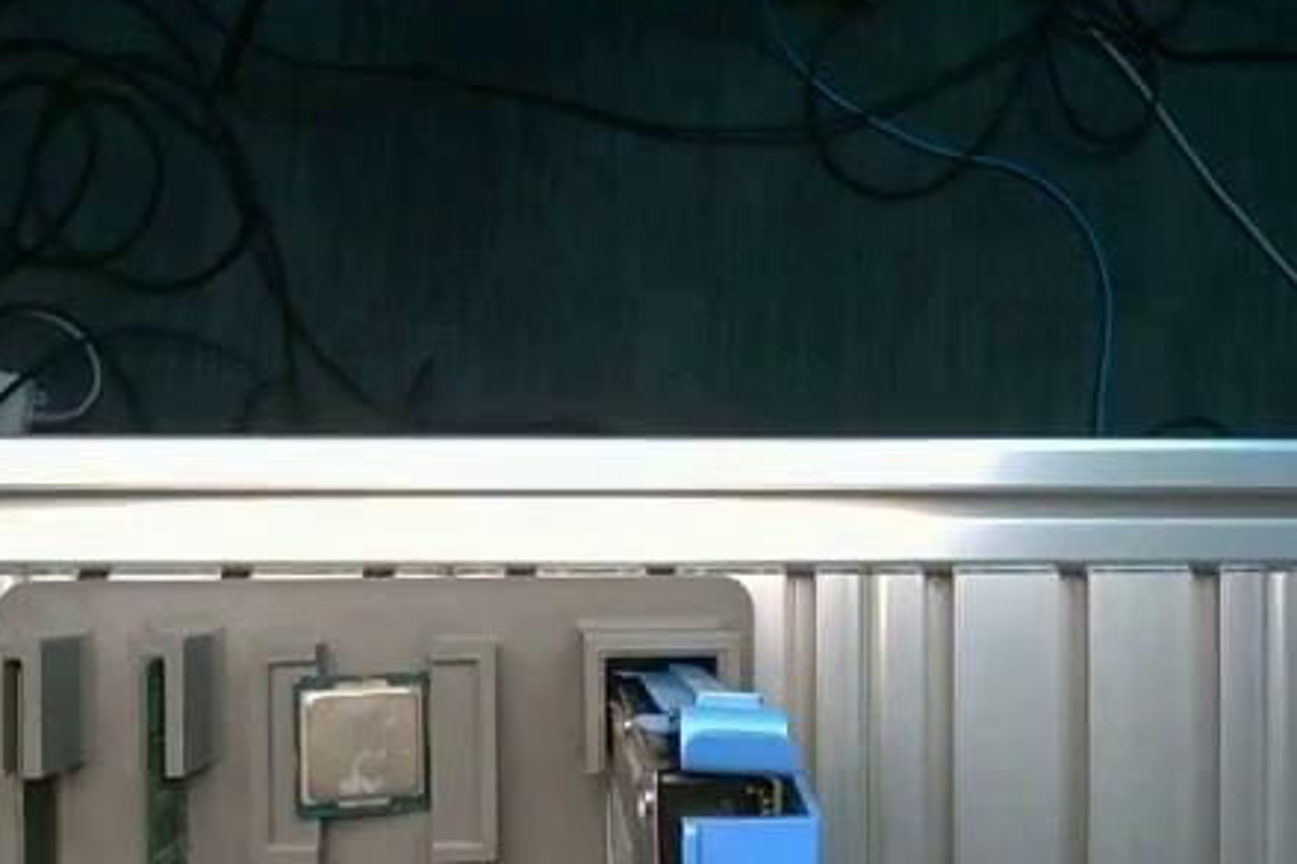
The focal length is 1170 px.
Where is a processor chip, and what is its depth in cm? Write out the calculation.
Pixel: (361, 723)
Edges: (362, 679), (362, 812)
Size in the image = 812 − 679 = 133 px
Real size ≈ 3.6 cm
Depth = focal length × real size ÷ size in the image = 1170 × 3.6 ÷ 133 = 31.7 cm
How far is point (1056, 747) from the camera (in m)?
0.337
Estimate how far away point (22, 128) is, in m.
1.161
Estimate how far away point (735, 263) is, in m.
1.179
